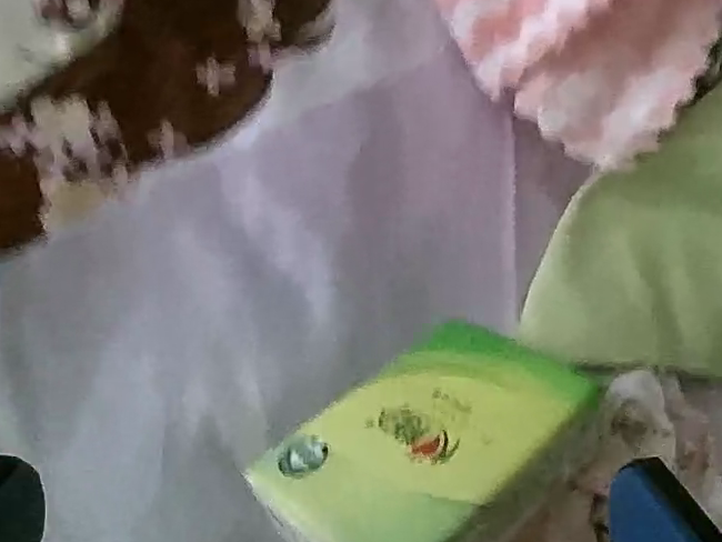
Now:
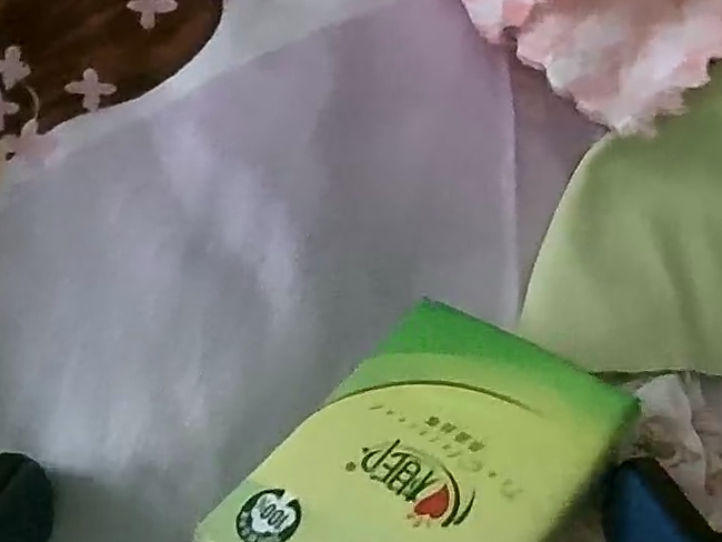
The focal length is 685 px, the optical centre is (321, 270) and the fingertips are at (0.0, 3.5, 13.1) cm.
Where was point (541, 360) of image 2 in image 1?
[531, 357]
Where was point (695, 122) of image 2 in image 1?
[673, 158]
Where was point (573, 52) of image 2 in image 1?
[559, 105]
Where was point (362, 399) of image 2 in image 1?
[383, 382]
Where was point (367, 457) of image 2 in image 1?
[382, 417]
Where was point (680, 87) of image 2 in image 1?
[653, 129]
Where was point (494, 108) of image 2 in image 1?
[499, 154]
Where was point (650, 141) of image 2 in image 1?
[631, 176]
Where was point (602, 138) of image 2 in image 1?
[592, 175]
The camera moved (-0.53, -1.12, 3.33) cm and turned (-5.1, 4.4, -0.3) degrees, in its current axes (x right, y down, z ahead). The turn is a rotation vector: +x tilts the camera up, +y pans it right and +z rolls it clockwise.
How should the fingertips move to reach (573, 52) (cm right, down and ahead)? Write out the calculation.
Same point in image 1: (559, 105)
Lens distortion: noticeable, but triangulation still works here
With the camera's turn undone = (559, 105) rotated by (5.1, -4.4, 0.3) degrees = (508, 45)
Parallax in x = 508 - 573 = -65 px
Pixels from centre = 508 - 321 = 187 px
Depth = (focal length * move right - pixels from centre * move ahead) / parallax = (685 * (-0.53) - 187 * 3.33) / (-65) = (-363.05 - 622.71) / (-65) = -985.76 / (-65) = 15.2 cm
Right of the camera: about 6.1 cm
Down from the camera: about -5.3 cm
From the fingertips = (right, down, depth) - fingertips = (6.1, -5.3, 15.2) - (0.0, 3.5, 13.1) = (6.1, -8.8, 2.1) cm
If I closed now, would that point be between the fingertips? no
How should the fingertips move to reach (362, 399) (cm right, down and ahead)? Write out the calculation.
Same point in image 1: (383, 382)
Lens distortion: small
With the camera's turn undone = (383, 382) rotated by (5.1, -4.4, 0.3) degrees = (329, 320)
Parallax in y = 320 - 399 = -79 px
Pixels from centre = 320 - 270 = 50 px
Depth = (focal length * move down - pixels from centre * move ahead) / parallax = (685 * (-1.12) - 50 * 3.33) / (-79) = (-767.2 - 166.5) / (-79) = -933.7 / (-79) = 11.8 cm
Right of the camera = (x - centre x) * depth / focal length = (362 - 321) * 11.8 / 685 = 0.7 cm
Down from the camera = (y - centre y) * depth / focal length = (399 - 270) * 11.8 / 685 = 2.2 cm
From the fingertips = (right, down, depth) - fingertips = (0.7, 2.2, 11.8) - (0.0, 3.5, 13.1) = (0.7, -1.3, -1.3) cm
If I closed now, would that point be between the fingertips? maybe
